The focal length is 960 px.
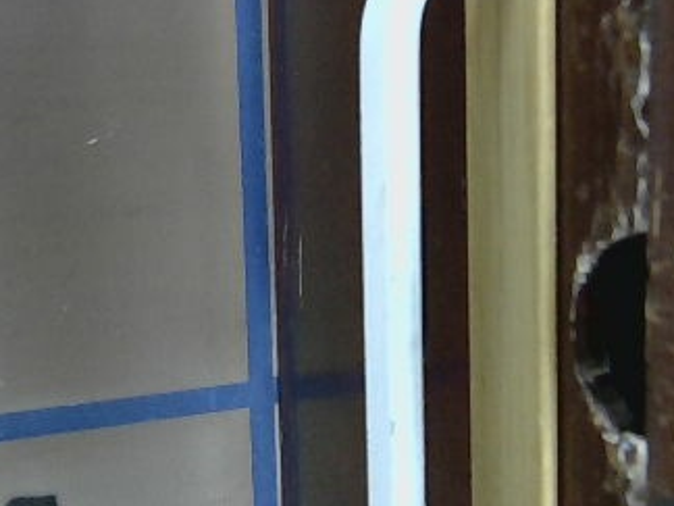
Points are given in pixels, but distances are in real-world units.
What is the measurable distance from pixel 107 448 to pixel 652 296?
0.749ft

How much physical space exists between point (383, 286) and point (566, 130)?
0.048m

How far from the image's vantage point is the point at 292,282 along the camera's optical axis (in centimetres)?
34.8

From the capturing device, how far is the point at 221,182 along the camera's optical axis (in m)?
0.352

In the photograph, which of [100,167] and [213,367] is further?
[213,367]

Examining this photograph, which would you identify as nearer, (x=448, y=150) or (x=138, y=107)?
(x=448, y=150)

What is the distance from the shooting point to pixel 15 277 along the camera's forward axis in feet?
1.072

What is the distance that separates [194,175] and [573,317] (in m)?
0.183

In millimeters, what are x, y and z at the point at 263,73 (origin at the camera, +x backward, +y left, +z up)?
(-353, 27, 66)

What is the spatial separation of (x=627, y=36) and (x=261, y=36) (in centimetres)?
19.4

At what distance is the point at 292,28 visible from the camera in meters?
0.332

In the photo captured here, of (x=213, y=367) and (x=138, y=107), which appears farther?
(x=213, y=367)

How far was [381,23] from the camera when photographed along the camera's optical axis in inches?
7.70

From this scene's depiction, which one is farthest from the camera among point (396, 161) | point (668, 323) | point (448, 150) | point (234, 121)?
point (234, 121)

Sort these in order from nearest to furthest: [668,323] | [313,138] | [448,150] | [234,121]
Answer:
[668,323] → [448,150] → [313,138] → [234,121]

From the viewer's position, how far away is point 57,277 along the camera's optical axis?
13.08 inches

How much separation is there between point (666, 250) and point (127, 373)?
22.3 cm

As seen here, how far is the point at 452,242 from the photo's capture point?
0.754 ft

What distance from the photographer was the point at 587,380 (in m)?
0.198

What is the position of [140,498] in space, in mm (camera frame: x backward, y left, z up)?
(-354, 72, -90)

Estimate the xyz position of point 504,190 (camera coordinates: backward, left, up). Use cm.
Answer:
(-21.0, -3.6, 1.3)

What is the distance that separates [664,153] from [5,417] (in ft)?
0.807

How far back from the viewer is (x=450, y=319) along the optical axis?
234mm
